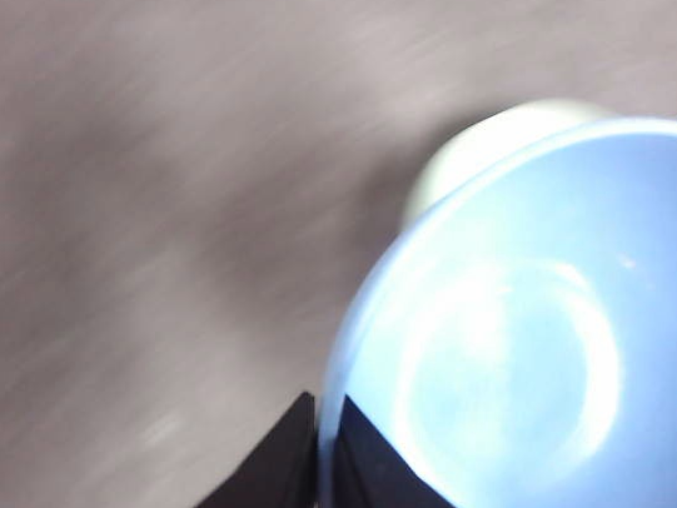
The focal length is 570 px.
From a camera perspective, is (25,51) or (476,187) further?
(25,51)

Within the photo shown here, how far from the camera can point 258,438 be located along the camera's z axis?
0.27 metres

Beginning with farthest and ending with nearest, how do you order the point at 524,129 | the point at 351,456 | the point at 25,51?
the point at 524,129 > the point at 25,51 > the point at 351,456

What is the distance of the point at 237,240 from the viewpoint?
0.975ft

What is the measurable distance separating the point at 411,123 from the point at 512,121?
6.0 cm

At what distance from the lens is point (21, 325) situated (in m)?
0.25

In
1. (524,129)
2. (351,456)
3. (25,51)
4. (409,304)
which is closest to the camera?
(351,456)

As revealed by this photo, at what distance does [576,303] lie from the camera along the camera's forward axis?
161 mm

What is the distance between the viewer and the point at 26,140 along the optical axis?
0.909 feet

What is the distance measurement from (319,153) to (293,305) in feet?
0.30

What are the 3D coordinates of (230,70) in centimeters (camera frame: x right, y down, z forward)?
(-6.1, -10.3, 32.3)

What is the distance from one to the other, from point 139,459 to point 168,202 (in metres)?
0.13

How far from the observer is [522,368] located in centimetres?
16.1

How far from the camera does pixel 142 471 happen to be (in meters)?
0.25

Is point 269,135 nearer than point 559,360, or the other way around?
point 559,360

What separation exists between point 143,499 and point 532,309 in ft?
0.63

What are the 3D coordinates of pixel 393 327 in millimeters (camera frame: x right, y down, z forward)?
(14, 19, 146)

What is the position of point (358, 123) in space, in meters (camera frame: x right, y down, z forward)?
(0.012, -0.078, 0.341)

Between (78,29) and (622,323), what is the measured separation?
0.956 feet

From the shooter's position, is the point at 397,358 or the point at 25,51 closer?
the point at 397,358

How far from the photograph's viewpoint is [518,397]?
16.1 centimetres

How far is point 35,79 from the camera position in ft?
0.94

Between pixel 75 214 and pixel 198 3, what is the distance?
0.14 metres
